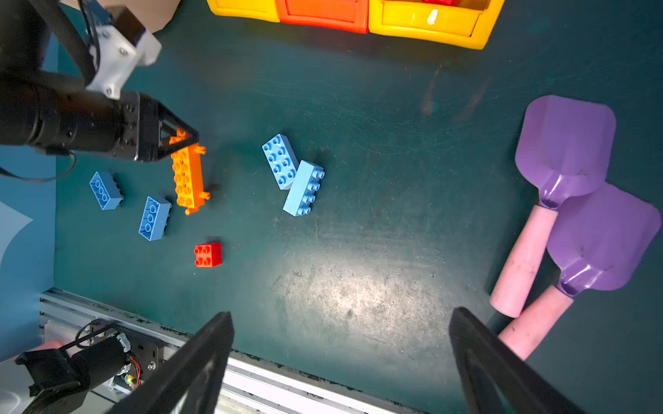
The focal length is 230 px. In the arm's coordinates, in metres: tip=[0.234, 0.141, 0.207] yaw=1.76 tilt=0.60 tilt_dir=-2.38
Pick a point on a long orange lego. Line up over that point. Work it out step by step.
Long orange lego: pixel (187, 179)
Where the gripper would land: (387, 241)
Error right in the picture: about -0.280 m
Error up in the picture: about 0.076 m
Picture right, in the arm's axes = (cos(yaw), sin(yaw)) = (cos(1.76), sin(1.76)) = (-0.188, 0.982)
Picture up, in the arm's axes = (-sin(yaw), cos(yaw)) = (-0.982, -0.188)
Move = error right * picture right + error up * picture up = -0.280 * (-0.188, 0.982) + 0.076 * (-0.982, -0.188) = (-0.022, -0.289) m
Target = tip + move = (0.234, 0.141) + (-0.022, -0.289) = (0.212, -0.148) m
Length of the move = sqrt((-0.022)^2 + (-0.289)^2) = 0.290 m
Lined up before the move (within 0.02 m)? 0.290 >= 0.02, so no
